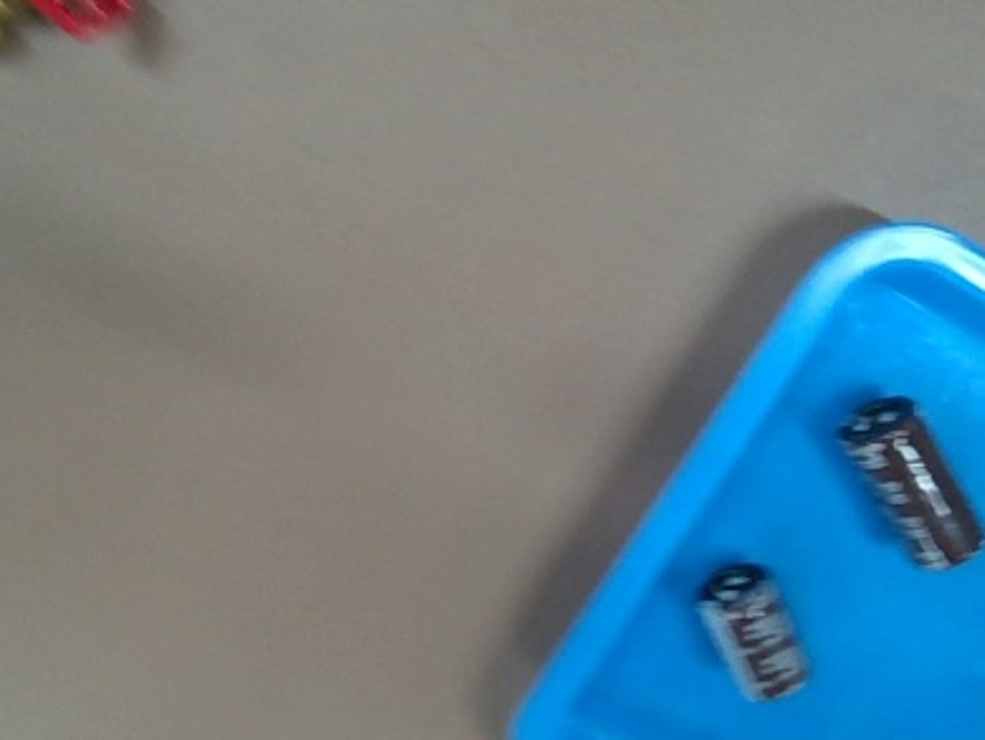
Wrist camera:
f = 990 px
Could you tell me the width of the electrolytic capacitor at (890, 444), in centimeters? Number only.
2.5
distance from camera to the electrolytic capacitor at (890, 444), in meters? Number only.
0.345
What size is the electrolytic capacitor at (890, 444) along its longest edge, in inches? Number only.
2.6
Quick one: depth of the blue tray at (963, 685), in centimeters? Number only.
40.4
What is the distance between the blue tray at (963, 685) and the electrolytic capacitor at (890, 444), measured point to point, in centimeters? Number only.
12.9
